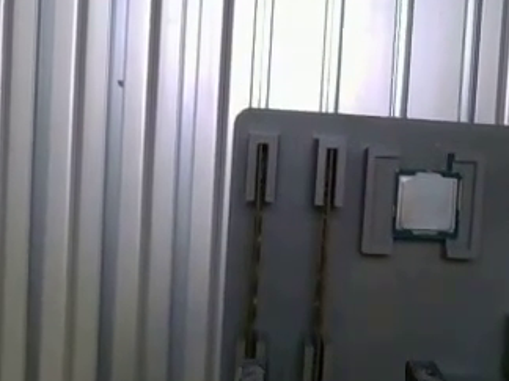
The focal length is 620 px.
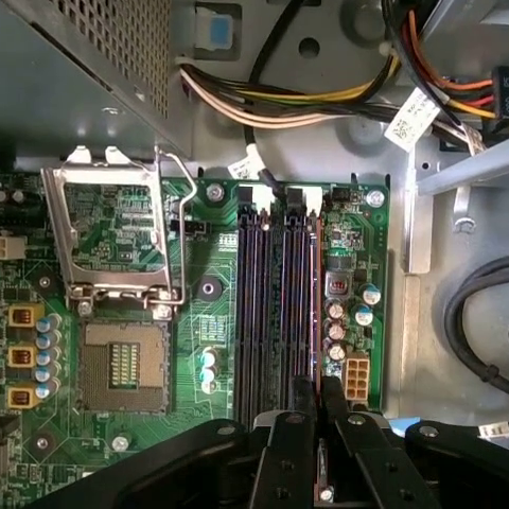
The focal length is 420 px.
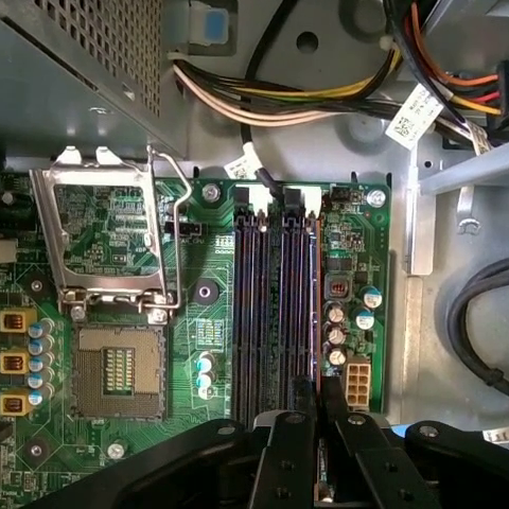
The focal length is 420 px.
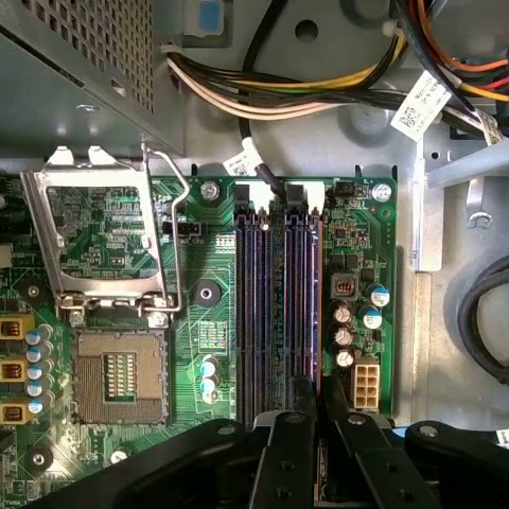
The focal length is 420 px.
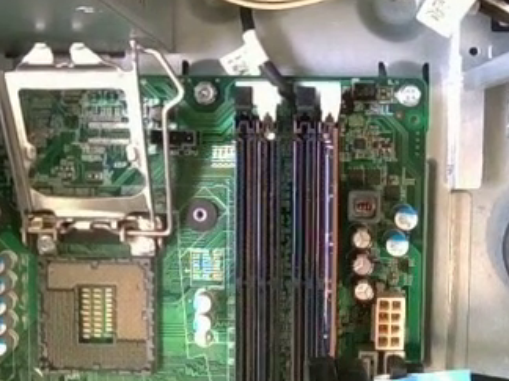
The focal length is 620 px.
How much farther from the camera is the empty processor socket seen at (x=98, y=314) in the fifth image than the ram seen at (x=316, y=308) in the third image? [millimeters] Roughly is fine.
48 mm
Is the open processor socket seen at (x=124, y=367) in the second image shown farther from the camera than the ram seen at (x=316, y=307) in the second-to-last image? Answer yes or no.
yes
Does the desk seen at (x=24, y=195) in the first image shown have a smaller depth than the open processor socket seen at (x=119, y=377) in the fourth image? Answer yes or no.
no
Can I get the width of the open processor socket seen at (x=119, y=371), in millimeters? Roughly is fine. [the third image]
about 40 mm
